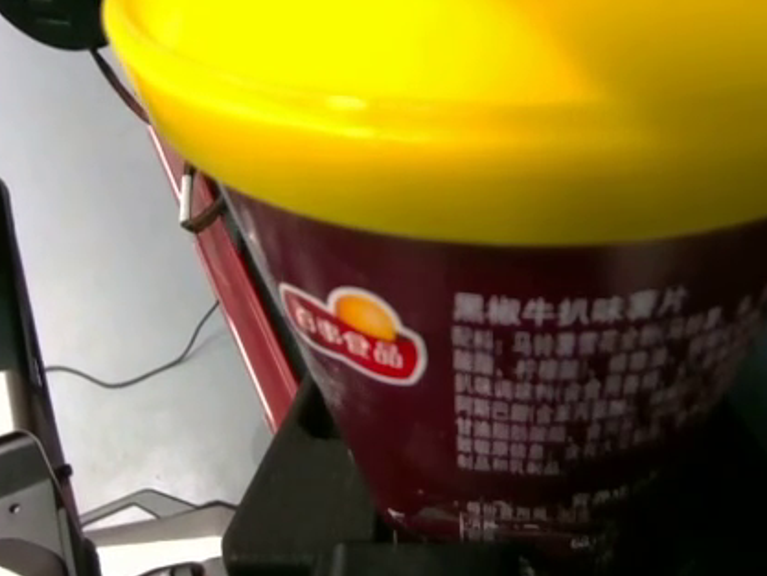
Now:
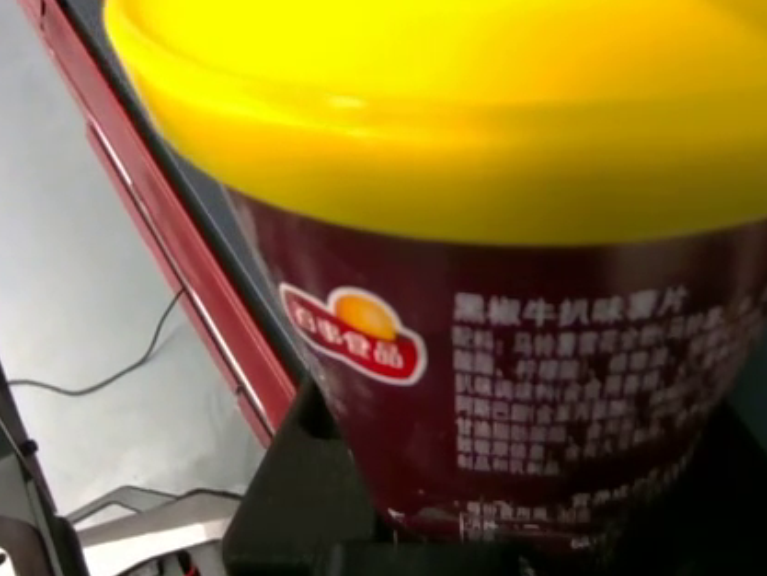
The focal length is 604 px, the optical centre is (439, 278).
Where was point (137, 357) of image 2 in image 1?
[172, 357]
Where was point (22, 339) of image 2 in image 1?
[66, 327]
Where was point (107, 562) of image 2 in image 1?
[122, 567]
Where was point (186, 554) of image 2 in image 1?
[200, 567]
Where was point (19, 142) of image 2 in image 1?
[85, 134]
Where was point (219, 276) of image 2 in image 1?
[270, 333]
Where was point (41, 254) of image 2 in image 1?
[93, 246]
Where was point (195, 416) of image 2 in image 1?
[222, 423]
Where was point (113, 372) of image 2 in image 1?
[148, 370]
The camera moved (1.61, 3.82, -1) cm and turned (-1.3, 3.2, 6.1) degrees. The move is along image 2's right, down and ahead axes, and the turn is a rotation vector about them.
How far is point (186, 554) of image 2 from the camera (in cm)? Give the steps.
Match in image 1: (200, 567)
Lens distortion: small
Without the rotation = (200, 567) rotated by (1.3, -3.2, -6.1) degrees = (195, 582)
Disparity in y = 582 - 554 = 28 px
Pixels from centre = 582 - 278 = 304 px
Depth = (focal length · move down - pixels from centre · move ahead) / disparity = (604 · 3.82 - 304 · (-1)) / 28 = (2307.28 - (-304)) / 28 = 2611.28 / 28 = 93.3 cm
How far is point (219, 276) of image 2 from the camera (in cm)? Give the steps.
Match in image 1: (270, 333)
Lens distortion: small
Without the rotation = (270, 333) rotated by (1.3, -3.2, -6.1) degrees = (240, 340)
Disparity in y = 340 - 276 = 64 px
Pixels from centre = 340 - 278 = 62 px
Depth = (focal length · move down - pixels from centre · move ahead) / disparity = (604 · 3.82 - 62 · (-1)) / 64 = (2307.28 - (-62)) / 64 = 2369.28 / 64 = 37.0 cm
